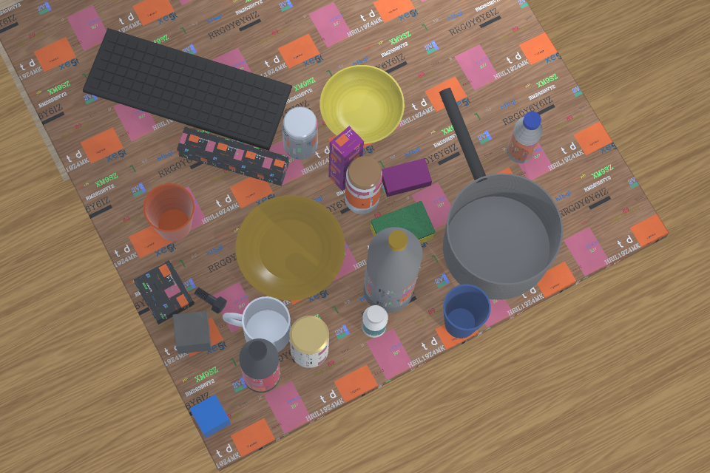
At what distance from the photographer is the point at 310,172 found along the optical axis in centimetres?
269.5

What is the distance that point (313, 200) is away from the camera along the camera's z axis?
266.0 cm

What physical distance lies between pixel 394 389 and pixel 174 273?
106.6 centimetres

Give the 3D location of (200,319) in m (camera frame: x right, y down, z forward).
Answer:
(-0.264, 0.142, 2.554)

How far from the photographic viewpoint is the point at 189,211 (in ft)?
8.61

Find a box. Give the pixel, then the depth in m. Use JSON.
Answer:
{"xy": [233, 156], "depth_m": 2.660}

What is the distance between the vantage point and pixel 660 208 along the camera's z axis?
369.2cm

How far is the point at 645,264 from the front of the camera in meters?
3.65

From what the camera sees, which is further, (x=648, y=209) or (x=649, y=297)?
(x=649, y=297)

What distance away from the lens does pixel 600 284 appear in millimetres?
3632

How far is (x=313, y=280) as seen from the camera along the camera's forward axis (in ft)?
8.62

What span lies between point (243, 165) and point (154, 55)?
27.9 centimetres

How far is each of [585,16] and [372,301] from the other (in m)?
1.52

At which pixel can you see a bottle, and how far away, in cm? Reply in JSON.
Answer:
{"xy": [374, 321], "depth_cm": 253.0}

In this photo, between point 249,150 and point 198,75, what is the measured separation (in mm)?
181

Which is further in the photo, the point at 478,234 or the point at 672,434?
the point at 672,434

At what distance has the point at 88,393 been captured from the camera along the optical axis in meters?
3.52

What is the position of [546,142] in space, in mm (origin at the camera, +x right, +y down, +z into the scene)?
(349, -172, 2724)

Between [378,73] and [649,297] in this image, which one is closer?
[378,73]
